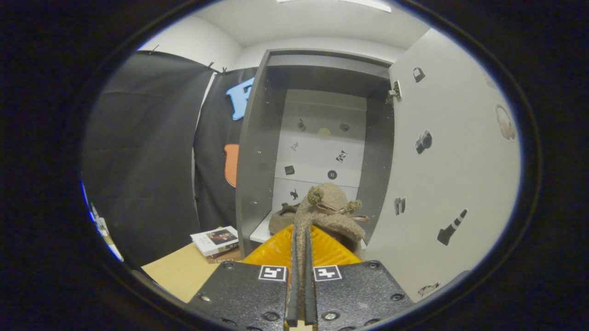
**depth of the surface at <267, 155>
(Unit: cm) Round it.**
48

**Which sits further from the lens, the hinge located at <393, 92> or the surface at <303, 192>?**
surface at <303, 192>

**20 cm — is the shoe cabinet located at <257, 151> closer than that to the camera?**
no

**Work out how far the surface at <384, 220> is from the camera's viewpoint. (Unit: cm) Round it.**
30

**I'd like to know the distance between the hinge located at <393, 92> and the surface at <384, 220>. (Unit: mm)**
380

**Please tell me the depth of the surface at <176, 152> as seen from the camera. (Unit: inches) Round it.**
27

